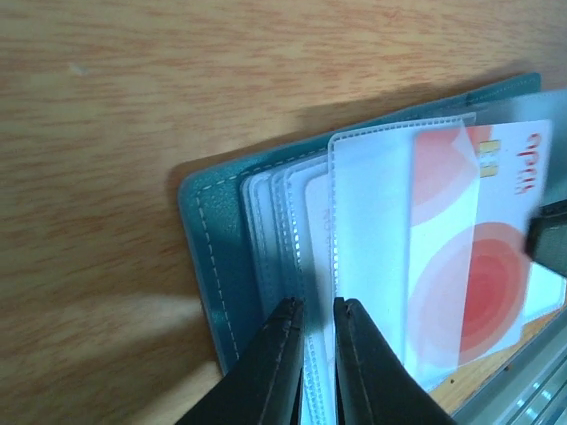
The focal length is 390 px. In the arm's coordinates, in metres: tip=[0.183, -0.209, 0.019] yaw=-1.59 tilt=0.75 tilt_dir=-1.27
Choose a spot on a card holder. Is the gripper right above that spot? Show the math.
Card holder: pixel (210, 194)
Spot straight below the gripper: (312, 315)
Error right in the image ≈ -0.021 m
Error up in the image ≈ 0.034 m
Image right, in the arm's axes = (cos(yaw), sin(yaw)) = (cos(-1.59), sin(-1.59)) = (-0.019, -1.000)
Image up, in the arm's axes = (-sin(yaw), cos(yaw)) = (1.000, -0.019)
Move = error right × image right + error up × image up = -0.021 × (-0.019, -1.000) + 0.034 × (1.000, -0.019) = (0.034, 0.020) m
Goal = tip + move = (0.183, -0.209) + (0.034, 0.020) = (0.217, -0.189) m
Distance to move = √(0.034² + 0.020²) = 0.039 m
Lined up (within 0.02 m)? 0.039 ≥ 0.02, so no
